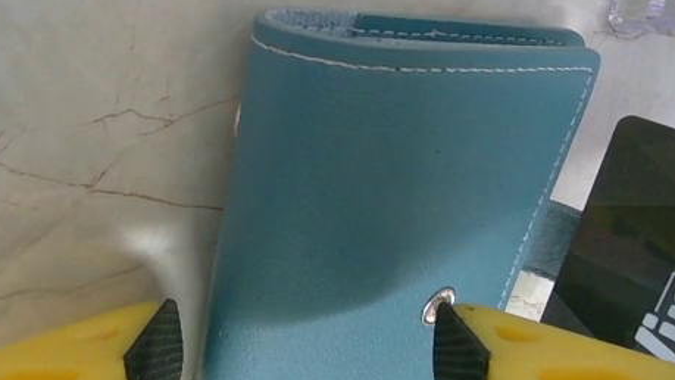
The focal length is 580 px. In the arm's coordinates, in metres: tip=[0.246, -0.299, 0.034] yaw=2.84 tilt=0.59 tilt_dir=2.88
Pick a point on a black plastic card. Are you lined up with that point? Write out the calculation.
Black plastic card: pixel (663, 254)
Where the gripper would land: (300, 325)
Offset right in the image ≈ 0.075 m
Offset up in the image ≈ -0.004 m
Image right, in the arm's axes = (cos(yaw), sin(yaw)) = (cos(2.84), sin(2.84)) = (-0.955, 0.297)
Image up, in the arm's axes = (-sin(yaw), cos(yaw)) = (-0.297, -0.955)
Move = offset right × image right + offset up × image up = 0.075 × (-0.955, 0.297) + (-0.004) × (-0.297, -0.955) = (-0.070, 0.026) m
Goal = tip + move = (0.246, -0.299) + (-0.070, 0.026) = (0.176, -0.273) m
Length of the move = √((-0.070)² + 0.026²) = 0.075 m
Lined up (within 0.02 m)? 0.075 ≥ 0.02, so no
